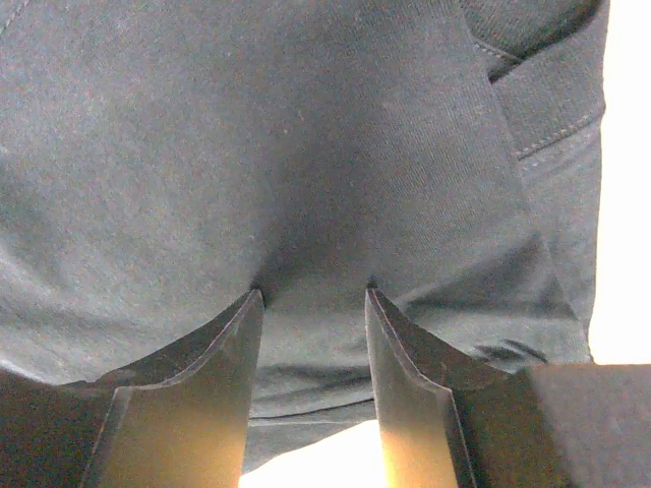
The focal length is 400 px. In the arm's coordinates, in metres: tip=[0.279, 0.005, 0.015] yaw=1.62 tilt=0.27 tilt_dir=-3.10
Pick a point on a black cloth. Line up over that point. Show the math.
Black cloth: at (201, 151)
Spot straight below the gripper: (312, 297)
Gap right in the picture ≈ -0.030 m
Gap up in the picture ≈ 0.059 m
Picture right, in the arm's axes = (cos(yaw), sin(yaw)) = (cos(1.62), sin(1.62)) = (-0.049, 0.999)
Picture up, in the arm's axes = (-sin(yaw), cos(yaw)) = (-0.999, -0.049)
Move = gap right × picture right + gap up × picture up = -0.030 × (-0.049, 0.999) + 0.059 × (-0.999, -0.049) = (-0.057, -0.033) m
Goal = tip + move = (0.279, 0.005) + (-0.057, -0.033) = (0.222, -0.028) m
Length of the move = √((-0.057)² + (-0.033)²) = 0.066 m
Already lined up (within 0.02 m)? 0.066 ≥ 0.02, so no
